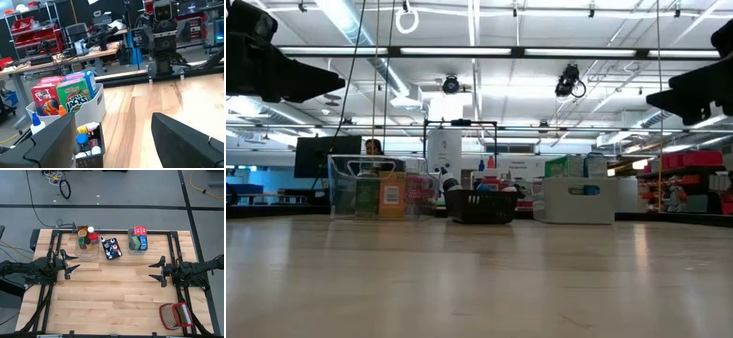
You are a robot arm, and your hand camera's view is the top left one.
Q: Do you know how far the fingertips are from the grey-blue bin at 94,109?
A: 39.0 cm
